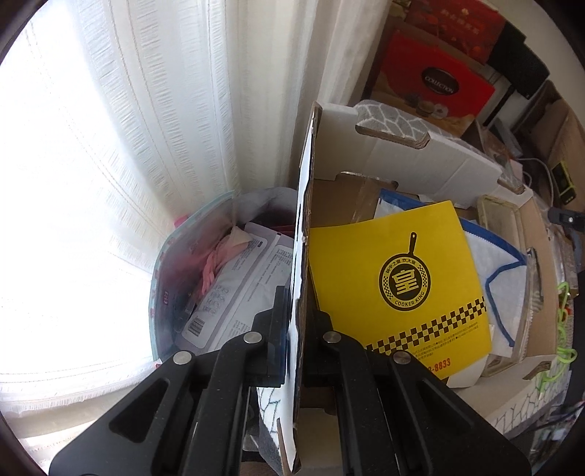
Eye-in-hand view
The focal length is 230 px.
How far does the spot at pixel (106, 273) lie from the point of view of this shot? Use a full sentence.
From where the picture was taken, the spot at pixel (106, 273) is about 18.3cm away.
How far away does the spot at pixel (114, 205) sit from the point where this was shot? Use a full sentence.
In this image, the depth of the spot at pixel (114, 205) is roughly 17.6cm.
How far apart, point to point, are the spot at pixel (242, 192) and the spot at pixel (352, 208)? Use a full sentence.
The distance separating the spot at pixel (242, 192) and the spot at pixel (352, 208) is roughly 33.9cm.
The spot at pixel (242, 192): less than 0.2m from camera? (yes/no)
No
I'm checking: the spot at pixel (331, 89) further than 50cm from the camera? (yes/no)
No
